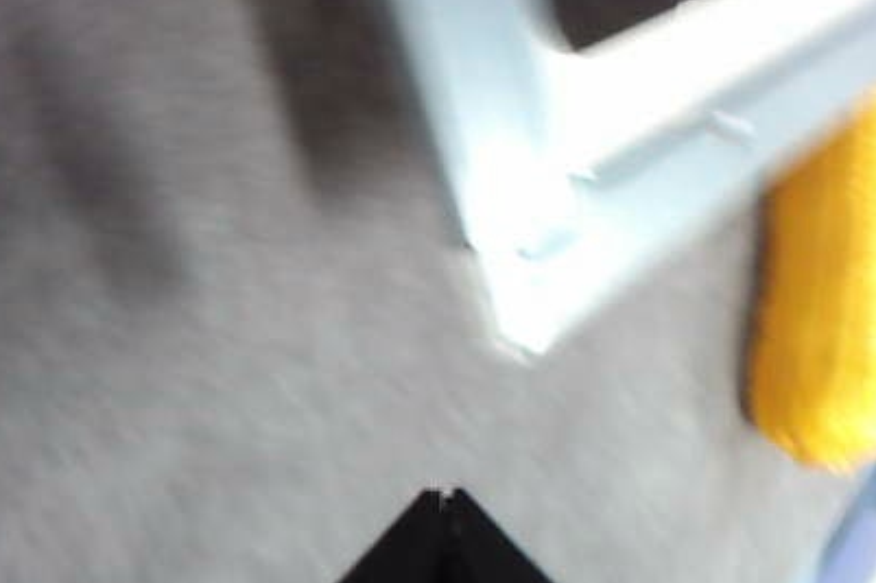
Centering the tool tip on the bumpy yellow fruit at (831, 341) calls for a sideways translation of 12.0cm right.
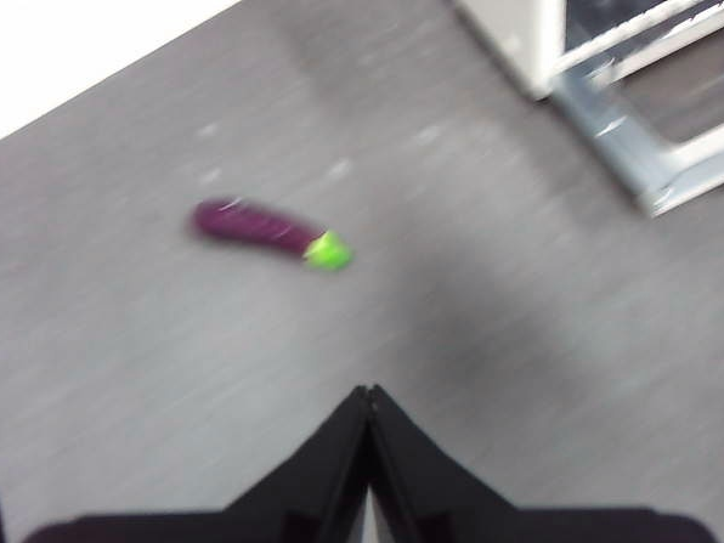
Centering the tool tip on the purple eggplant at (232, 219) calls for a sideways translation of 12.7cm left.
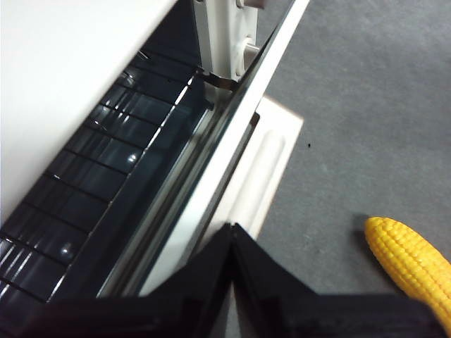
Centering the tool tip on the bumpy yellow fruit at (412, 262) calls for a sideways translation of 14.8cm right.
